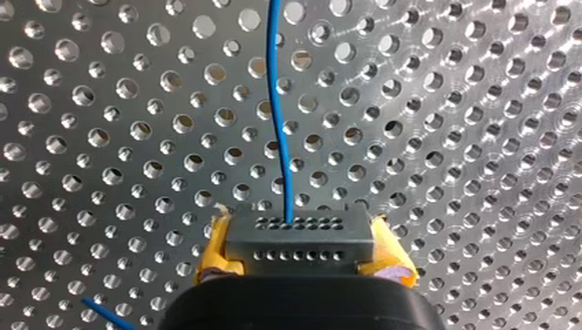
(1) Can you tell how far the spot at pixel x=391, y=151 is from the camera? A rough figure will do.
Solution: 210 mm.
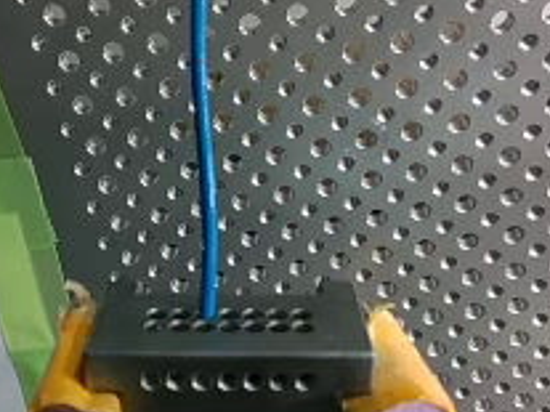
(2) Can you tell how far the spot at pixel x=35, y=3 is from the camera? A rough figure will do.
Solution: 331 mm.
